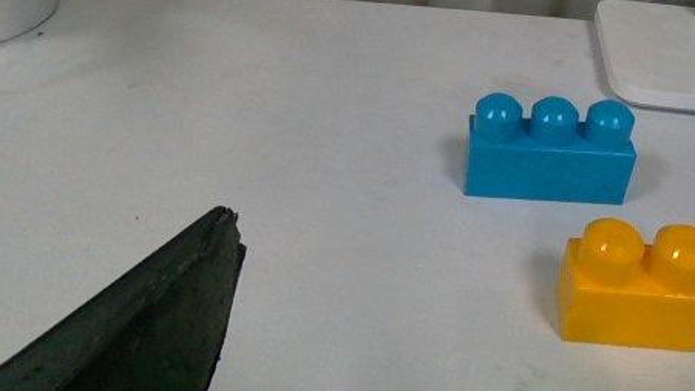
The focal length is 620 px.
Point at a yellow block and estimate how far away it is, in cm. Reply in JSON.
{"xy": [627, 292], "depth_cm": 26.8}
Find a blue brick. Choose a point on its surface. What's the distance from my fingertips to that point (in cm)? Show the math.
Where the fingertips would meet: pixel (492, 229), depth: about 10.2 cm
Blue brick: pixel (549, 155), depth: about 35.1 cm
Forward = object depth - fingertip depth = 35.1 - 10.2 = 24.9 cm
Right of the fingertips: about 5.7 cm
Down from the fingertips: about 0.3 cm
Distance = sqrt(forward^2 + right^2 + down^2) = sqrt(24.9^2 + 5.7^2 + 0.3^2) = 25.5 cm
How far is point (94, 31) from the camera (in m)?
0.526
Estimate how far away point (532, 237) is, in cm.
34.6
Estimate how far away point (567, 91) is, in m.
0.478
